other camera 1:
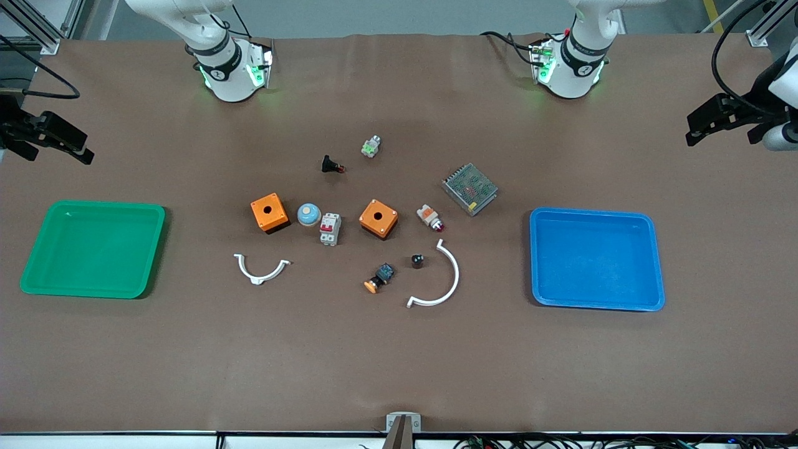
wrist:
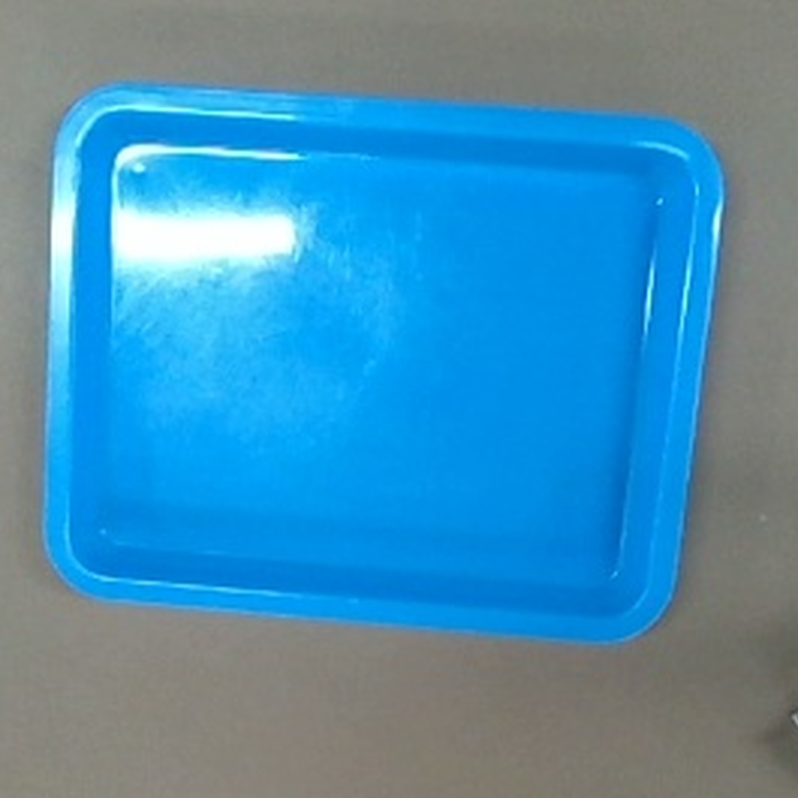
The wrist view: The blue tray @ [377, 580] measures 336 millimetres across.
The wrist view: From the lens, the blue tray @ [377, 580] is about 636 millimetres away.
